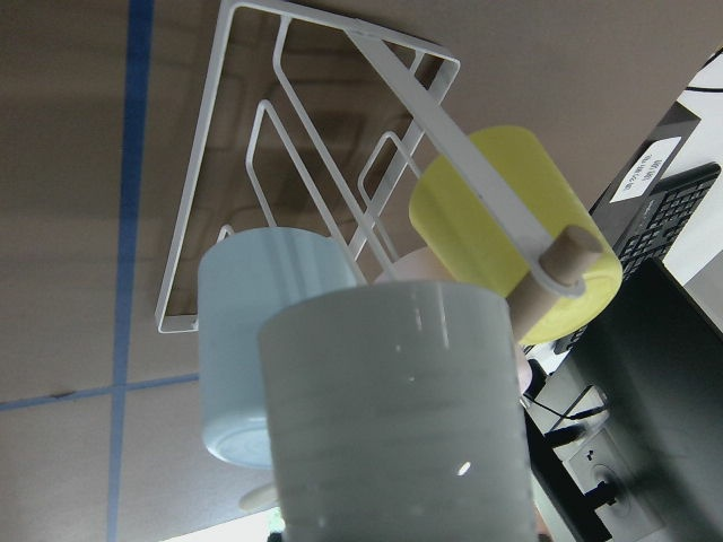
the surface at (x=167, y=356) camera range	0.403 meters.
the surface at (x=465, y=58) camera distance	0.305 meters.
the surface at (x=171, y=509) to the pale cup at (x=395, y=419) depth separation	0.527 meters.
the surface at (x=367, y=265) z distance from camera	0.414 meters.
